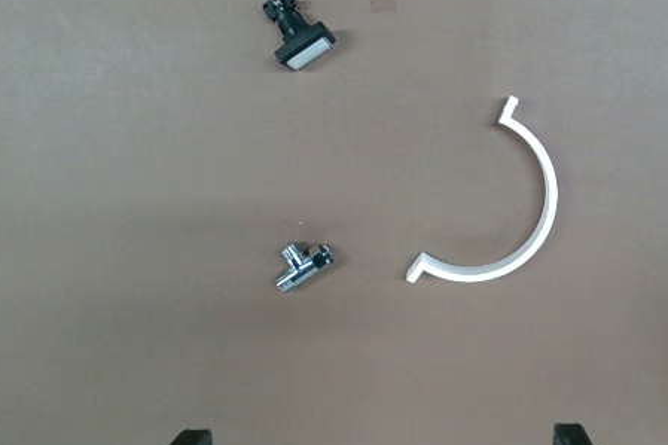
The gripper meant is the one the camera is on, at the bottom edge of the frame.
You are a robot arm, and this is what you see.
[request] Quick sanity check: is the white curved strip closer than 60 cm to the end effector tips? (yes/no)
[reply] yes
